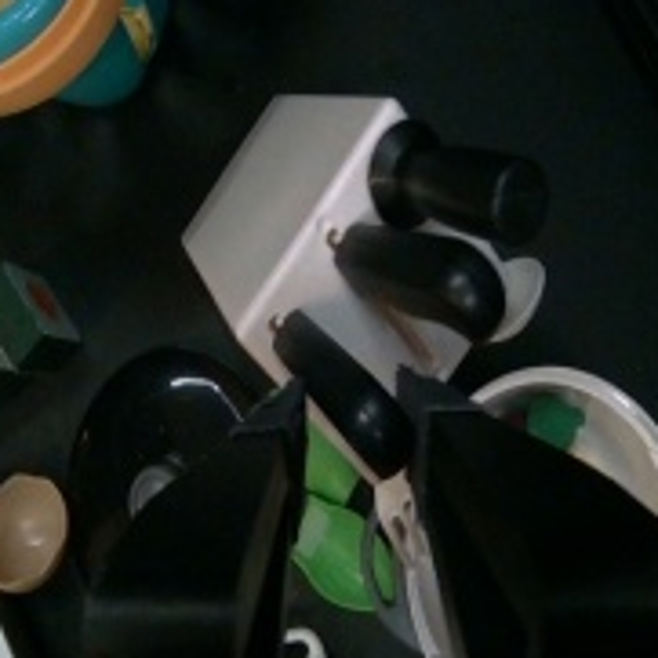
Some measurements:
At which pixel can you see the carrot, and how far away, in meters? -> Not visible.
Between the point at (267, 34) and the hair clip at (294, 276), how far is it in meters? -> Not in the image.
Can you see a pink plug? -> No.
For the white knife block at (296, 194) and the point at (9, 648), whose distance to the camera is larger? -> point at (9, 648)
